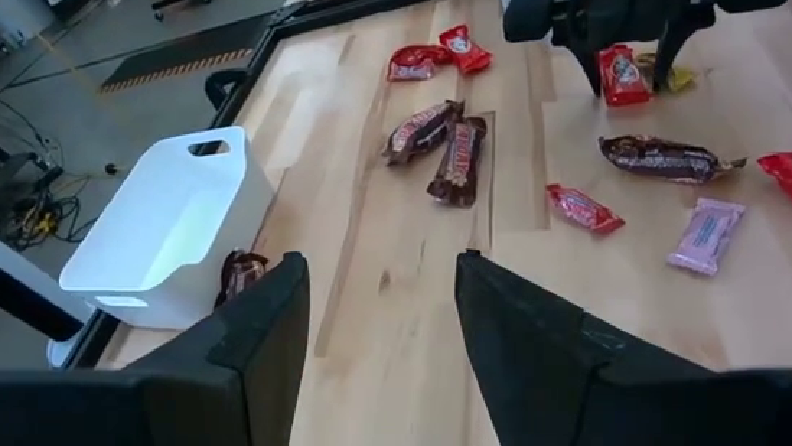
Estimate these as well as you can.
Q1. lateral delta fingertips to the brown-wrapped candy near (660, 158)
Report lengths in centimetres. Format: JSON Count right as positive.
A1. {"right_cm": 22.0}

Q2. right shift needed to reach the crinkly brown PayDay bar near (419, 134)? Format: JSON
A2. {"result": true}

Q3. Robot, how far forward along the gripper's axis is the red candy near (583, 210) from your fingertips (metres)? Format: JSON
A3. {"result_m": 0.222}

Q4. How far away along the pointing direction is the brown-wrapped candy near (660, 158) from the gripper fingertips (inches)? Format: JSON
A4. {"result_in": 9.0}

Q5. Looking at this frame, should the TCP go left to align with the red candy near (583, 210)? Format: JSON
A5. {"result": false}

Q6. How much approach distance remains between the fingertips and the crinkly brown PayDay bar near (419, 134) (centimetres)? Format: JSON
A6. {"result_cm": 34.9}

